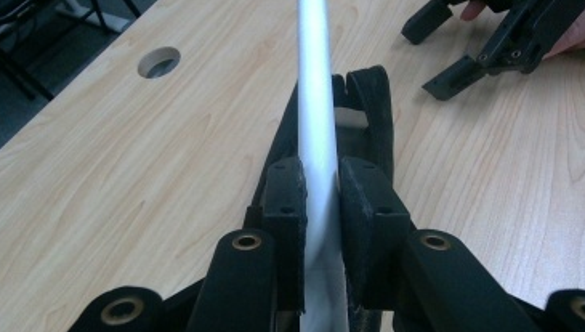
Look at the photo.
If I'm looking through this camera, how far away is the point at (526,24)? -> 22.8 cm from the camera.
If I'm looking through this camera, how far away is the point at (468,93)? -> 28.9 cm from the camera.
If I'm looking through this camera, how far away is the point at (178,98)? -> 34.4 cm from the camera.
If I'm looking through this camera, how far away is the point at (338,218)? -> 9.9 cm from the camera.
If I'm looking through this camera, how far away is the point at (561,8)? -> 22.3 cm from the camera.
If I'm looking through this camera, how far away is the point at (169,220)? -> 27.0 cm from the camera.
